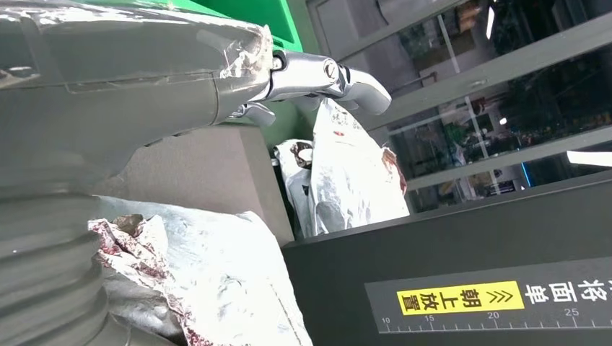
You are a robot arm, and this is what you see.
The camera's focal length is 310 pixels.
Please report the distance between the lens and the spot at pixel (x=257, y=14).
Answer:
The camera sees the spot at pixel (x=257, y=14) at a depth of 35.4 centimeters.
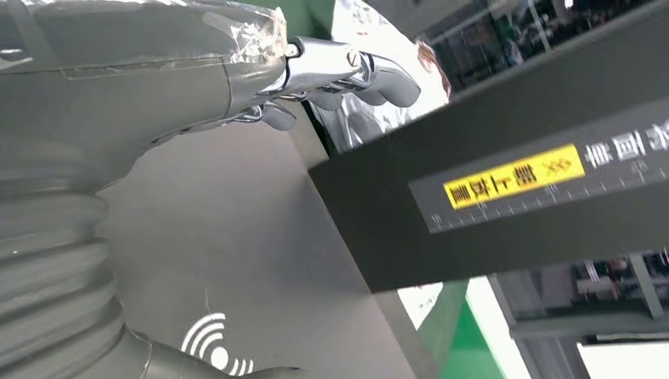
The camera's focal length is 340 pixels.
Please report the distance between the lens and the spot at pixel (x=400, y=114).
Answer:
The camera sees the spot at pixel (x=400, y=114) at a depth of 41.7 centimeters.
